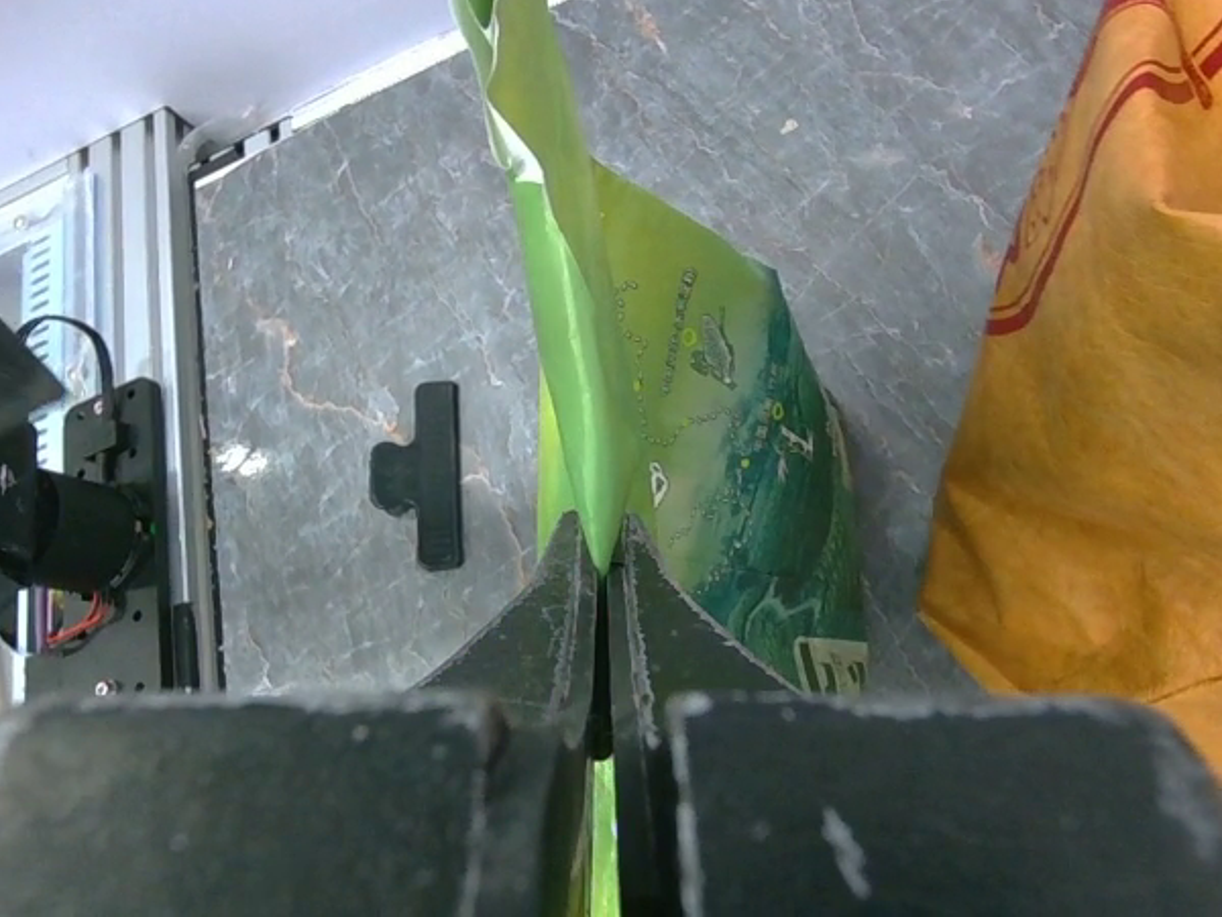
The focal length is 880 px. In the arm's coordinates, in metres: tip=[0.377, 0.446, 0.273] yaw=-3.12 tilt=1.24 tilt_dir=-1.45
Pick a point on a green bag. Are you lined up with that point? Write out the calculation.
Green bag: at (693, 443)
Going straight down, the gripper lands at: (779, 657)
Error right in the image ≈ 0.003 m
Error up in the image ≈ 0.038 m
Image right, in the arm's axes = (cos(yaw), sin(yaw)) = (cos(-3.12), sin(-3.12)) = (-1.000, -0.022)
Image up, in the arm's axes = (-sin(yaw), cos(yaw)) = (0.022, -1.000)
Move = error right × image right + error up × image up = 0.003 × (-1.000, -0.022) + 0.038 × (0.022, -1.000) = (-0.002, -0.038) m
Target = tip + move = (0.377, 0.446) + (-0.002, -0.038) = (0.375, 0.408) m
Length of the move = √((-0.002)² + (-0.038)²) = 0.038 m
Lined up (within 0.02 m)? 0.038 ≥ 0.02, so no
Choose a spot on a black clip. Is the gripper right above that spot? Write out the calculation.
Black clip: at (412, 479)
Going straight down, the gripper lands at: (779, 657)
Error right in the image ≈ -0.182 m
Error up in the image ≈ 0.096 m
Image right, in the arm's axes = (cos(yaw), sin(yaw)) = (cos(-3.12), sin(-3.12)) = (-1.000, -0.022)
Image up, in the arm's axes = (-sin(yaw), cos(yaw)) = (0.022, -1.000)
Move = error right × image right + error up × image up = -0.182 × (-1.000, -0.022) + 0.096 × (0.022, -1.000) = (0.184, -0.092) m
Target = tip + move = (0.377, 0.446) + (0.184, -0.092) = (0.561, 0.354) m
Length of the move = √(0.184² + (-0.092)²) = 0.206 m
Lined up (within 0.02 m)? 0.206 ≥ 0.02, so no
